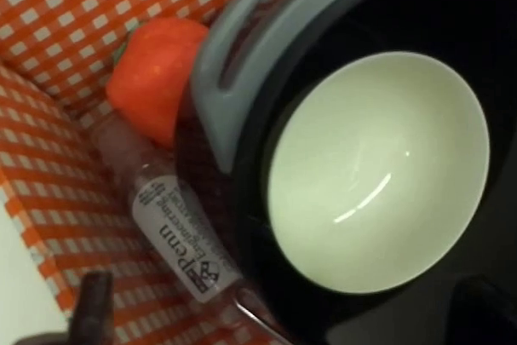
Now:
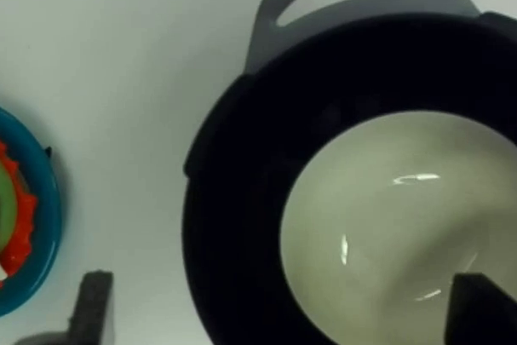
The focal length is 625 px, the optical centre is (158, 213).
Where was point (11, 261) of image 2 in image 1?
out of view
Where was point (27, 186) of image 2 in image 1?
out of view
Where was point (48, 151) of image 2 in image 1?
out of view
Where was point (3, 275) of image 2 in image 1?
out of view
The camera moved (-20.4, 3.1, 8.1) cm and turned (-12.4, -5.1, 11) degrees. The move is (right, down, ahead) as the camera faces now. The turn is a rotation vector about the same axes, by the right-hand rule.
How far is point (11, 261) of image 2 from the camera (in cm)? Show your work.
Same point in image 1: out of view, so can't triangulate
Depth by eye ≈ 25.5 cm
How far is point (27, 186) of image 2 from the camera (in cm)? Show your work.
Same point in image 1: out of view, so can't triangulate
Depth by eye ≈ 26.0 cm
